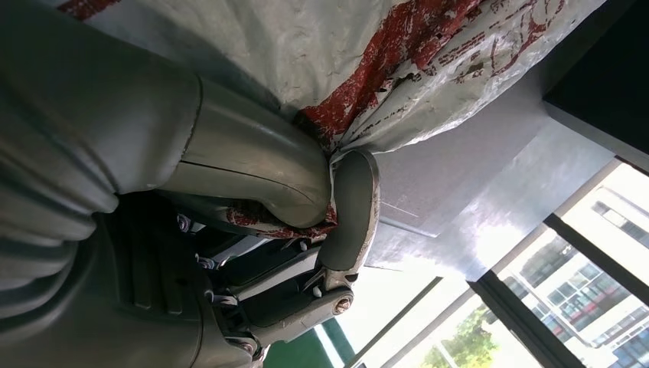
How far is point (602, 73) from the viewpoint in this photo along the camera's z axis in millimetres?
207

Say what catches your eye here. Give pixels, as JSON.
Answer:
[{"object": "red-printed parcel", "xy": [367, 69]}]

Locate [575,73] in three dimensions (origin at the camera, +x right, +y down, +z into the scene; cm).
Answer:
(16.7, -7.6, 21.8)

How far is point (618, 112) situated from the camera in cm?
19.9

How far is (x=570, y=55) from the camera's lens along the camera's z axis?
210 mm

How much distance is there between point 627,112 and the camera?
0.643 feet

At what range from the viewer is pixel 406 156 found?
0.671 feet

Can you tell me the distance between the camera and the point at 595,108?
0.680 ft

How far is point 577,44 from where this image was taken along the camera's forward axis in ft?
0.672

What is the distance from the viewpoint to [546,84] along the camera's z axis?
22.2 cm
